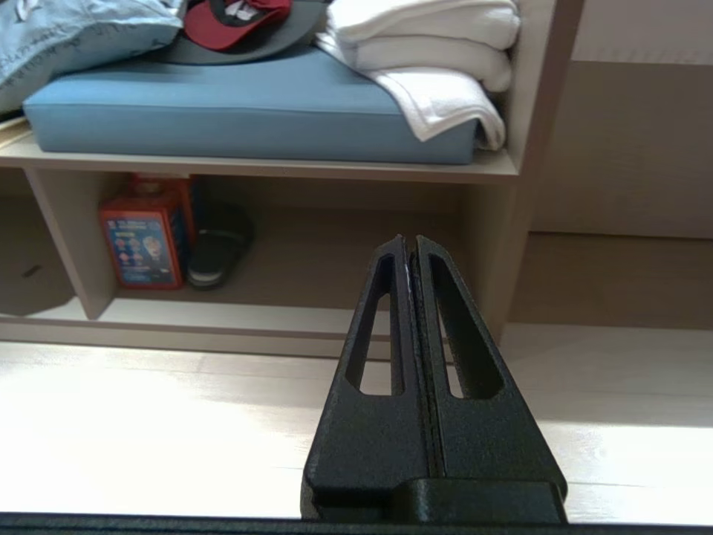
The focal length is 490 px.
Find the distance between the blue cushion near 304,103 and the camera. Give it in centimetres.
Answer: 75.1 cm.
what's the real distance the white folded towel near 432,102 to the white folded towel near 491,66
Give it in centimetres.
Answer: 16.4 cm.
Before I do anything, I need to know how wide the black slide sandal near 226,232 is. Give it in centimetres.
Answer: 10.9 cm.
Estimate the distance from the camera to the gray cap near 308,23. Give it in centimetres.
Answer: 95.1 cm.
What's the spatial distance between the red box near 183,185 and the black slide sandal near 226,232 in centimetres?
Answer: 13.8 cm.
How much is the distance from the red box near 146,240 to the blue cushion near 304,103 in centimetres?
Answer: 47.4 cm.
